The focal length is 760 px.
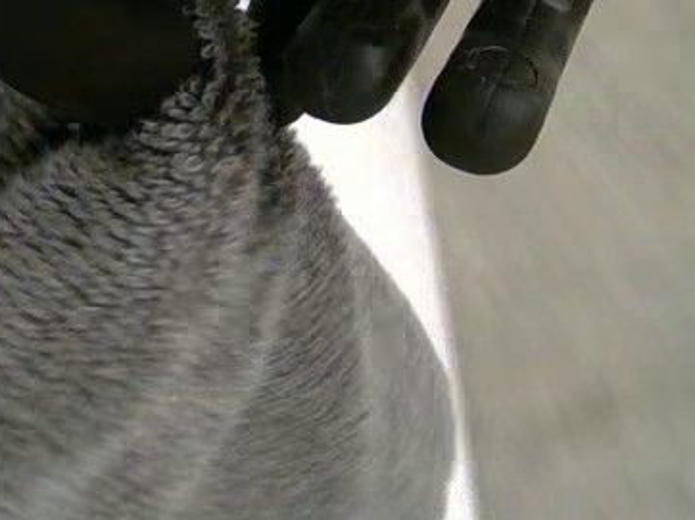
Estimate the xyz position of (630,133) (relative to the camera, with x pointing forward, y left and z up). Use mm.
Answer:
(679, -241, 111)

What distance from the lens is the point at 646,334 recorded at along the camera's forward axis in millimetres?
634

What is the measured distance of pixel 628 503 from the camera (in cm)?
60.9

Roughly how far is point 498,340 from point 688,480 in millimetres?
167

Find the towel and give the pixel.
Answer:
(79, 396)

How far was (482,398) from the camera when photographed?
67.0 centimetres

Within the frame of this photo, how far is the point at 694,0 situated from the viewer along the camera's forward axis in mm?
687

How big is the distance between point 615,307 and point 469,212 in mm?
149

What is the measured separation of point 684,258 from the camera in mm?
637

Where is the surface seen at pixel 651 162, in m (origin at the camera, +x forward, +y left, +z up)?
(0.667, -0.252, 0.084)

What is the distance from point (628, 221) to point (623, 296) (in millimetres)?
63

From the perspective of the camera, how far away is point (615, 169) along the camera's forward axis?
676mm

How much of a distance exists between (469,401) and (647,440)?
135mm

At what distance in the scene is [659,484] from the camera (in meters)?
0.604

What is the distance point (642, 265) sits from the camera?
0.648 m
